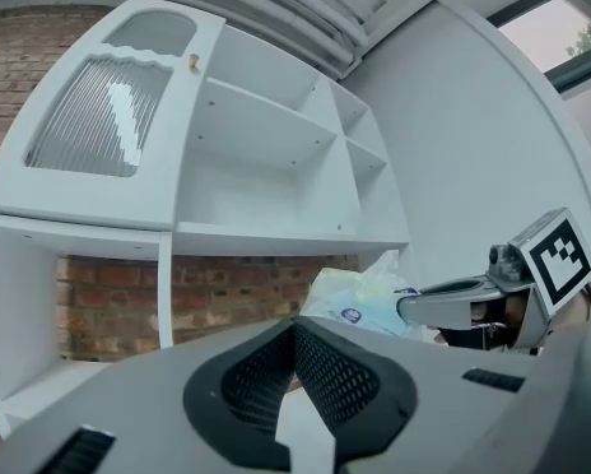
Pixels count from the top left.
Depth to point [187, 259], please. Roughly is fine. Say it as you would aloud.
Twenty inches.
Ranking point [377, 217] and point [158, 91] by distance from the camera, which comes out farther?
Point [377, 217].
Can you tell how far point [302, 203] is from the camera? Roughly is fine. Say it as you would aloud.
Twenty-five inches.
If I drew a straight line from point [158, 91] to point [252, 359], how long would it be? Roughly is fine. Say it as you would aloud.
Sixteen inches.
Could you work out the distance between point [302, 203] and point [377, 217]? Roughly is fine. Say it as you would aloud.
Twelve inches.
Give me the range from the camera to point [264, 373]. Roughly is fine. Say it as you would aloud.
Three inches.
Q: distance between point [184, 101] and point [264, 373]? Roughly is fine. Say it as you would aloud.
Fifteen inches.
What's the range from the camera to point [252, 359]? Roughly is fine. Say it as you would aloud.
Three inches.
